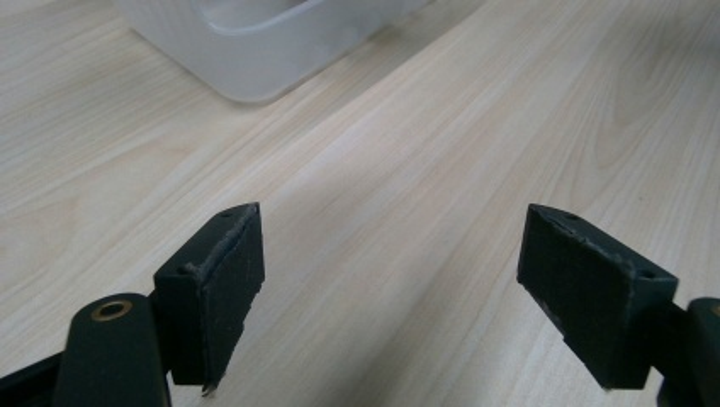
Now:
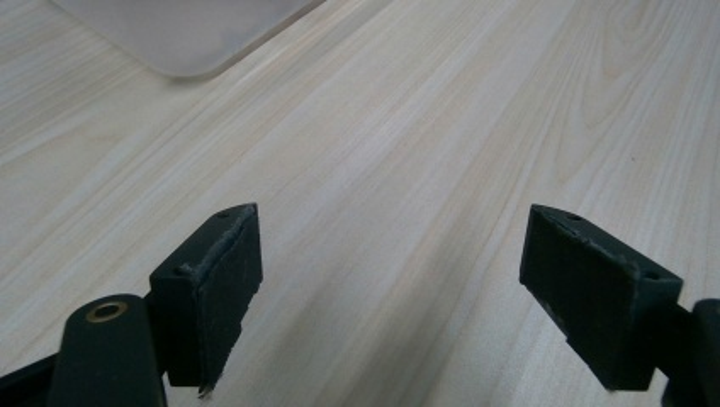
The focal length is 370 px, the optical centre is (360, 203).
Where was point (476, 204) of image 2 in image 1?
[498, 229]
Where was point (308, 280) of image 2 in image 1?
[349, 285]
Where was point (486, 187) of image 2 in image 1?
[507, 214]
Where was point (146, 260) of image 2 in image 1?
hidden
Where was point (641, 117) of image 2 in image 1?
[649, 162]
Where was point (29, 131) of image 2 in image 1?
[114, 141]
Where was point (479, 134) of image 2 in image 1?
[502, 168]
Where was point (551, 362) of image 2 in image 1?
[561, 371]
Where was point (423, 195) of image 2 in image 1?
[452, 218]
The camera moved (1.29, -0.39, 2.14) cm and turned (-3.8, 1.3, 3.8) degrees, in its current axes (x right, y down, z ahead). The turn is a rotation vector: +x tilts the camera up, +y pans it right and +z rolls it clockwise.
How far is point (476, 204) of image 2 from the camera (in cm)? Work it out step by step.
Same point in image 1: (498, 229)
Lens distortion: small
Without the rotation = (498, 229) rotated by (3.8, -1.3, -3.8) degrees = (489, 195)
Disparity in x = 489 − 476 = 13 px
Pixels from centre = 489 − 360 = 129 px
Depth = (focal length × move right − pixels from centre × move ahead) / disparity = (370 × 1.29 − 129 × 2.14) / 13 = (477.3 − 276.06) / 13 = 201.24 / 13 = 15.5 cm
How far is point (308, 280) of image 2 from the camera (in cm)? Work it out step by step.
Same point in image 1: (349, 285)
Lens distortion: small
Without the rotation = (349, 285) rotated by (3.8, -1.3, -3.8) degrees = (345, 260)
Disparity in x = 345 − 308 = 37 px
Pixels from centre = 345 − 360 = -15 px
Depth = (focal length × move right − pixels from centre × move ahead) / disparity = (370 × 1.29 − (-15) × 2.14) / 37 = (477.3 − (-32.1)) / 37 = 509.4 / 37 = 13.8 cm
